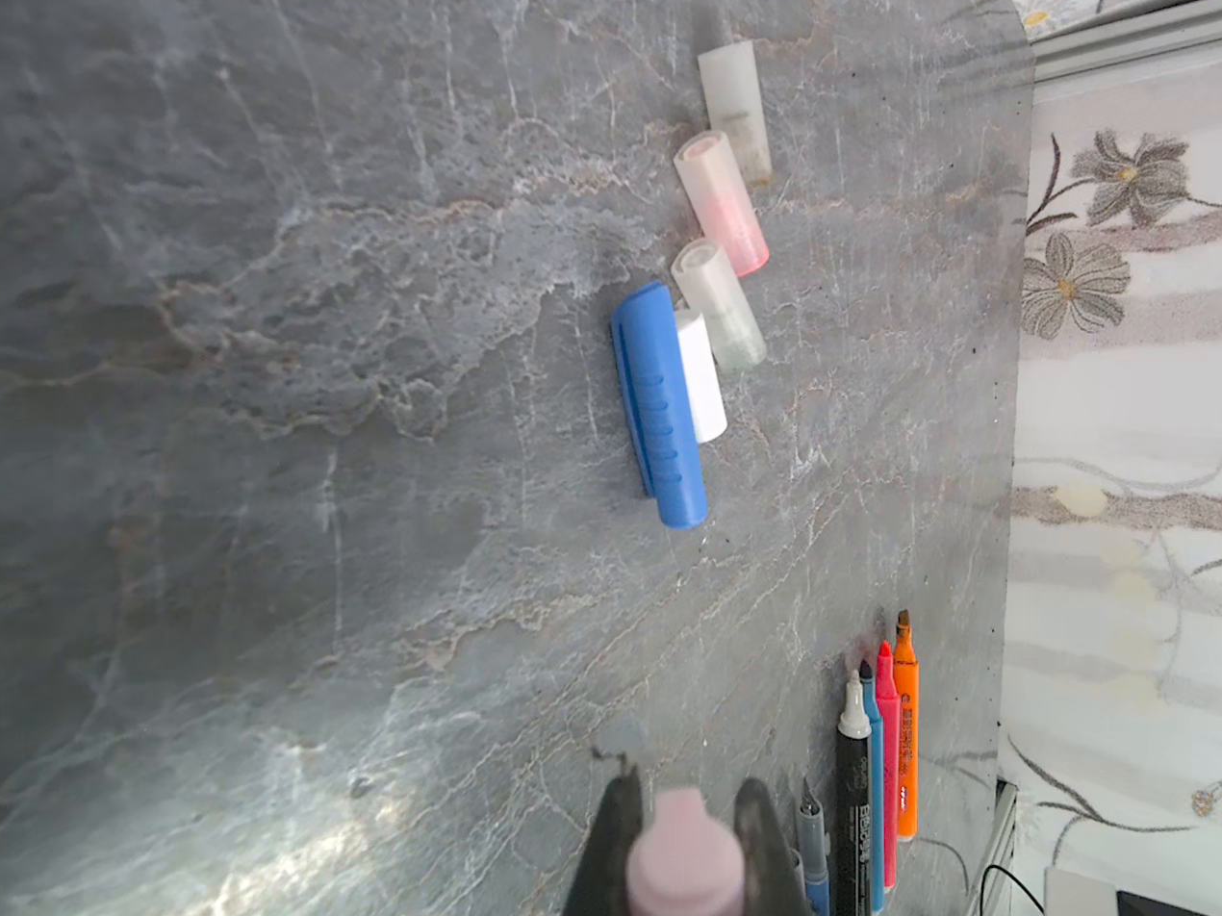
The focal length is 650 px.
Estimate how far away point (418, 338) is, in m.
0.12
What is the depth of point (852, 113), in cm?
26.8
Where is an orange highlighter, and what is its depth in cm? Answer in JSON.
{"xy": [903, 641], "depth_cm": 34.1}
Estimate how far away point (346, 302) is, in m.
0.11
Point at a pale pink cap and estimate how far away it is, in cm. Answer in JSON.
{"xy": [684, 869], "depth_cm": 7.2}
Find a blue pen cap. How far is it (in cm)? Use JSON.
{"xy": [646, 340], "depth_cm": 14.8}
